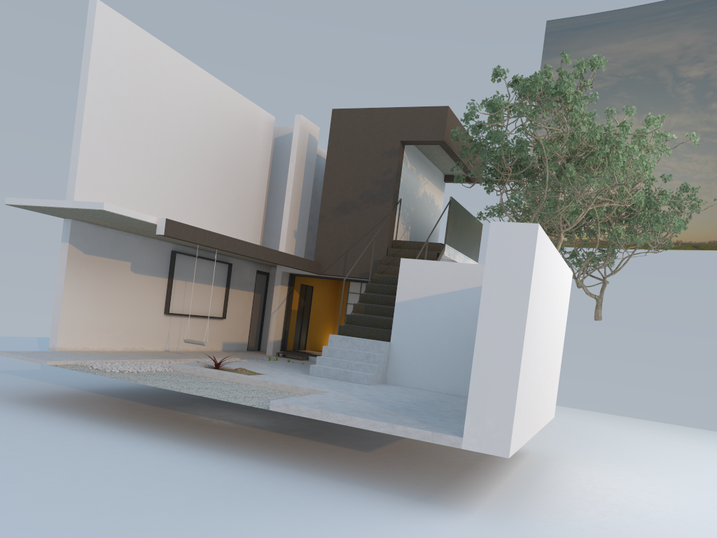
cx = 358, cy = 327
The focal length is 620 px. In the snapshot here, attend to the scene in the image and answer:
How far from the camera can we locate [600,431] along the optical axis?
13.9 metres

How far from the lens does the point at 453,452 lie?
9.41m

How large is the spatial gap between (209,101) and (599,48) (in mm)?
16926

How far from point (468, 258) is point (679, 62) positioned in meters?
12.9

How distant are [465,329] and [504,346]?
14.0ft

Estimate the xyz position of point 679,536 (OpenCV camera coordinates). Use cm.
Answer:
(334, 218, 643)

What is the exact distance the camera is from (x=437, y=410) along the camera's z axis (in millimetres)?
8211

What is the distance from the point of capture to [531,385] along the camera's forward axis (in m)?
7.08

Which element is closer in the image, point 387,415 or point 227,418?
point 387,415

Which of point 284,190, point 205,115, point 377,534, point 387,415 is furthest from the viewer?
point 284,190

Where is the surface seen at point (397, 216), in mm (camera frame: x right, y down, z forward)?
(864, -2475, 13744)

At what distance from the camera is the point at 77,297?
10.4 meters

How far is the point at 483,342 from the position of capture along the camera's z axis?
632 centimetres

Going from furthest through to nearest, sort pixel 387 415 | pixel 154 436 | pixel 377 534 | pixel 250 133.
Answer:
pixel 250 133
pixel 154 436
pixel 387 415
pixel 377 534

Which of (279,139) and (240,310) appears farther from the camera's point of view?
(279,139)

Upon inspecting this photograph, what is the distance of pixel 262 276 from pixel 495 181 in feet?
20.6

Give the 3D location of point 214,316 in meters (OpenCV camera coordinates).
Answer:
(-3.21, -0.23, 13.77)

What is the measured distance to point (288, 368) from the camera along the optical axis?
37.7 ft

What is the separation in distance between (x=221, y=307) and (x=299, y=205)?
10.6 feet

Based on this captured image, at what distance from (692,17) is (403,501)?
22348 mm

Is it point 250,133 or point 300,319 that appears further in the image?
point 300,319

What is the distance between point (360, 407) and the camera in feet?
25.1

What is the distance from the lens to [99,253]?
10.8 meters
